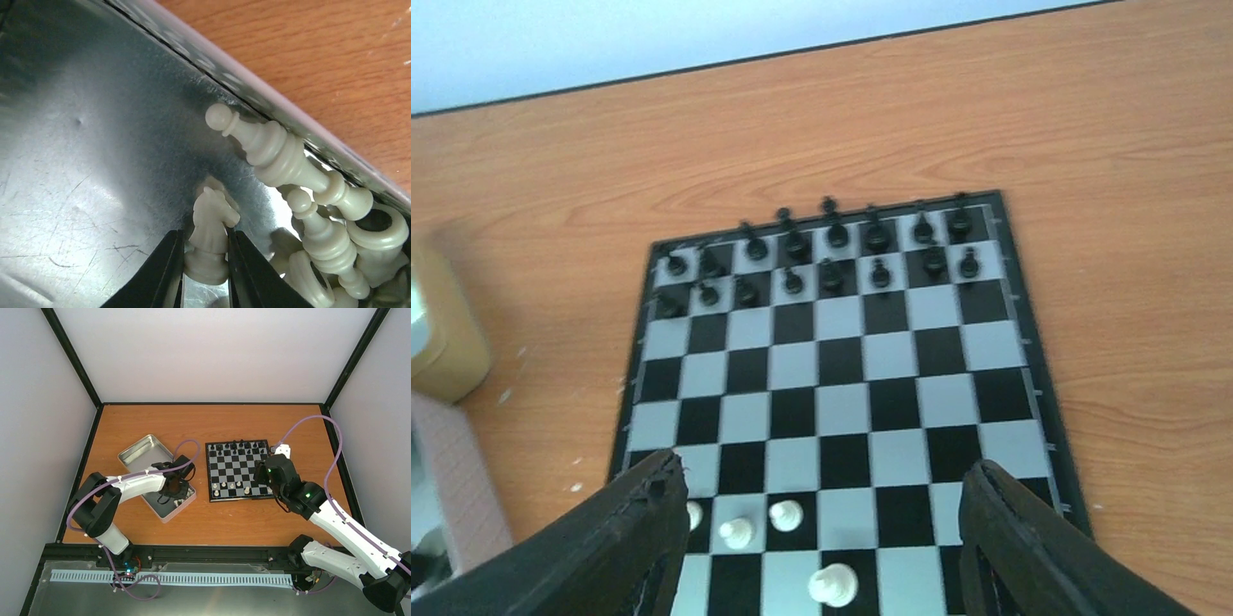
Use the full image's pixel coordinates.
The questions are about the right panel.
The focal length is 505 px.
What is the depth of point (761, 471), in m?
0.301
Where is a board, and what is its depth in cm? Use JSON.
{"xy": [894, 403], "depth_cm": 30.5}
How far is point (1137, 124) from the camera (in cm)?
39.3
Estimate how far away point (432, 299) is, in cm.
39.0
